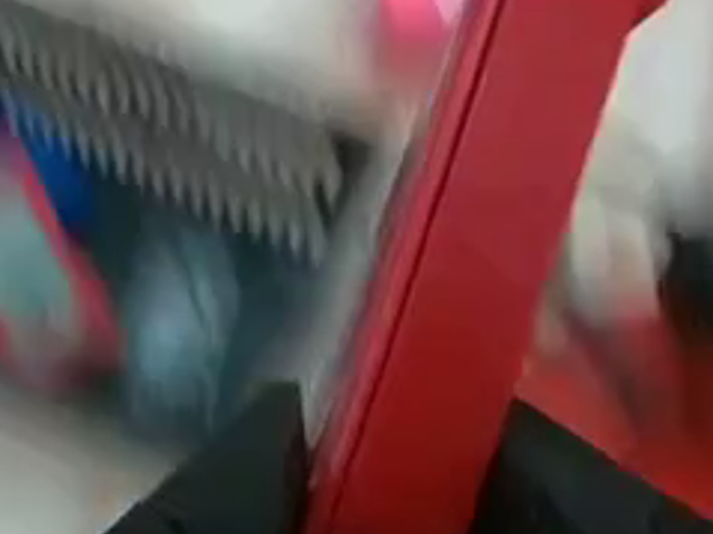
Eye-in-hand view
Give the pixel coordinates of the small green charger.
I can't tell, because I don't see any small green charger.
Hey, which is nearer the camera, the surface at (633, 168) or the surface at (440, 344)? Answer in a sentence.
For the surface at (633, 168) versus the surface at (440, 344), closer to the camera is the surface at (440, 344).
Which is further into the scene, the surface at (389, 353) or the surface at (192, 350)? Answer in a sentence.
Of the surface at (389, 353) and the surface at (192, 350), the more remote from the camera is the surface at (192, 350).
